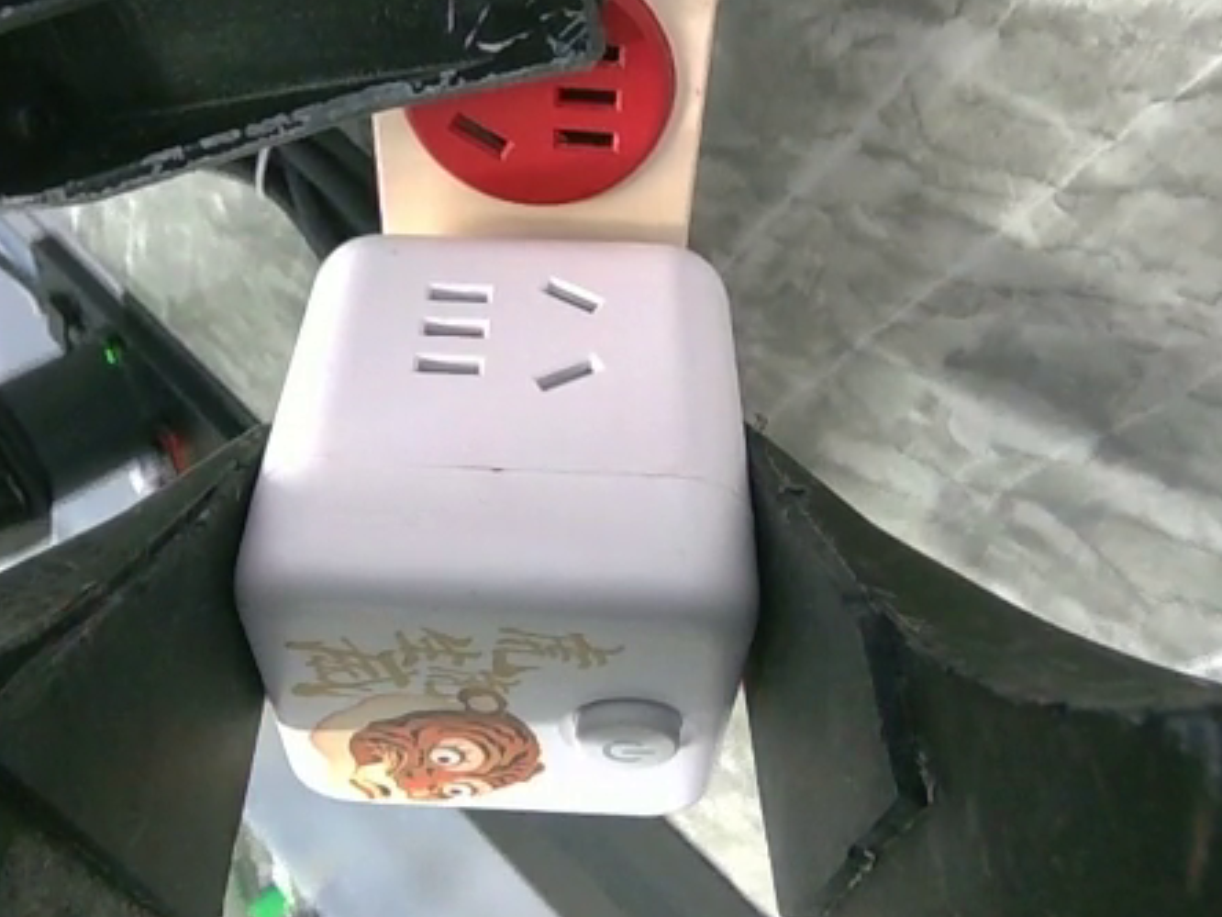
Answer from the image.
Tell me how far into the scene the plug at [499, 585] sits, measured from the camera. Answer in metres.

0.110 metres

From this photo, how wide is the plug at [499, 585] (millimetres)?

53 millimetres

